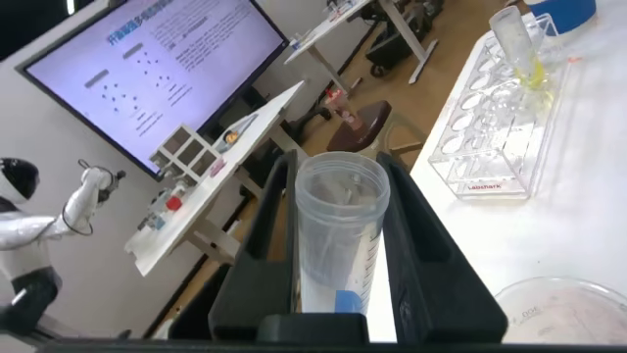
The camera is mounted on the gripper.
What's nearer the camera in this picture, point (31, 335) or point (389, 311)? point (389, 311)
Tell me how far it is between point (459, 196) and point (30, 157). 3001 mm
Quick one: depth of point (30, 157)? 2345 mm
